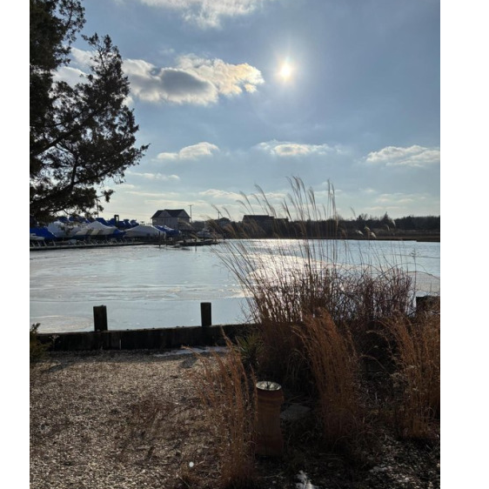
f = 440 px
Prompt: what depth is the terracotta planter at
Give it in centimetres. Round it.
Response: About 344 centimeters

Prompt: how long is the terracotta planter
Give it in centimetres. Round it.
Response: About 58 centimeters

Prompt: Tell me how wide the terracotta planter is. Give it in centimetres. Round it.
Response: About 18 centimeters

